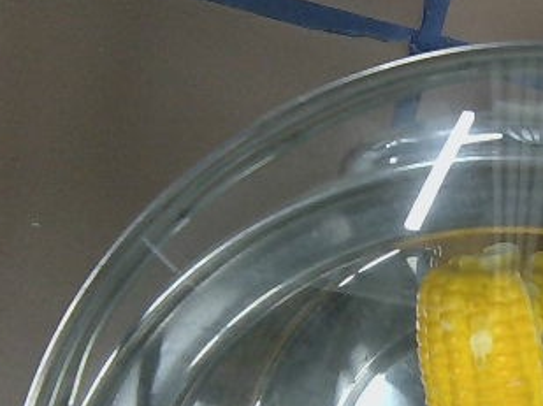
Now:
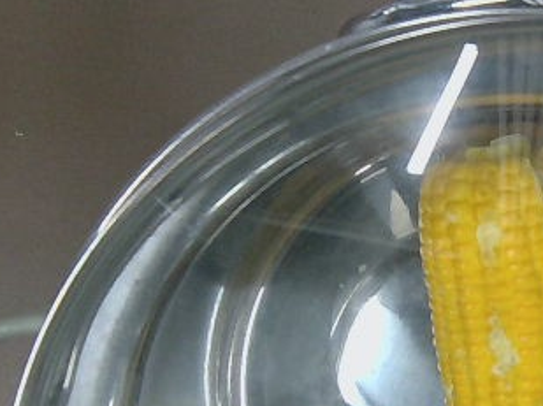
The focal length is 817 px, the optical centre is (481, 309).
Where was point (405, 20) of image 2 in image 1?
[405, 156]
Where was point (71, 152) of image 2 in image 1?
[85, 242]
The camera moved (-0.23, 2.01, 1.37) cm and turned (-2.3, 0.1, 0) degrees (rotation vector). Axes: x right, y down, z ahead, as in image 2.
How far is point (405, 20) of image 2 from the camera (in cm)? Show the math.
In image 1: (405, 156)
Lens distortion: small
Corrected for the turn = (405, 156) rotated by (2.3, -0.1, 0) degrees = (403, 122)
Disparity in y = 122 - 20 = 102 px
Pixels from centre = 122 - 309 = -187 px
Depth = (focal length × move down - pixels from centre × move ahead) / disparity = (817 × 2.01 - (-187) × 1.37) / 102 = (1642.17 - (-256.19)) / 102 = 1898.36 / 102 = 18.6 cm
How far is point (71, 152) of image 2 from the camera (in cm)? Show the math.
In image 1: (85, 242)
Lens distortion: small
Corrected for the turn = (85, 242) rotated by (2.3, -0.1, 0) degrees = (82, 209)
Disparity in y = 209 - 152 = 57 px
Pixels from centre = 209 - 309 = -100 px
Depth = (focal length × move down - pixels from centre × move ahead) / disparity = (817 × 2.01 - (-100) × 1.37) / 57 = (1642.17 - (-137)) / 57 = 1779.17 / 57 = 31.2 cm
